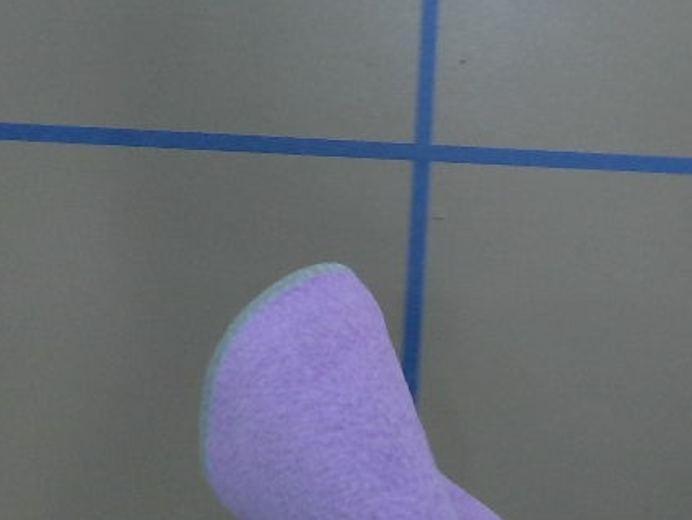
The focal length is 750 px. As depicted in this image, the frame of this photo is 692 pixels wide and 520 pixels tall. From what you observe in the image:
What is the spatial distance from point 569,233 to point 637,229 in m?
0.04

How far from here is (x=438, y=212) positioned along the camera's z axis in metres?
0.43

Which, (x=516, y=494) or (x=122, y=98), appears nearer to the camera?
(x=516, y=494)

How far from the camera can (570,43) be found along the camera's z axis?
43.9cm

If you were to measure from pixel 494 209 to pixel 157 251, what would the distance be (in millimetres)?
191

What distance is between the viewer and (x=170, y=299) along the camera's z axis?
0.42m

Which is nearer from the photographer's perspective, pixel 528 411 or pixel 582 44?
pixel 528 411

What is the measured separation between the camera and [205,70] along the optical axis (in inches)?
17.31

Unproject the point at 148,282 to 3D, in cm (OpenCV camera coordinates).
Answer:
(-10.8, 1.2, 42.3)

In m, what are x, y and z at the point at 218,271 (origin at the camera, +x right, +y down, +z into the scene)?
(-0.070, 0.006, 0.423)

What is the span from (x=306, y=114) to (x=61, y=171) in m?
0.14

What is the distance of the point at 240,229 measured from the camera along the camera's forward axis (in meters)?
0.43

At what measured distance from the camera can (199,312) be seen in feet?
1.38

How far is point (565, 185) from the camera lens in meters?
0.43

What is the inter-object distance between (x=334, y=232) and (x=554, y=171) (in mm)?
132

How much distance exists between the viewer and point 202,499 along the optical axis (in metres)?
0.41

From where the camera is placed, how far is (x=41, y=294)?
0.42m

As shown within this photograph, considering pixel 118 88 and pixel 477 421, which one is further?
pixel 118 88

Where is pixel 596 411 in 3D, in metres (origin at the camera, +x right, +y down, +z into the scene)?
(0.138, 0.084, 0.409)

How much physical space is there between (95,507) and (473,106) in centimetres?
30.2

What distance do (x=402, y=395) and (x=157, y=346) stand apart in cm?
22.5
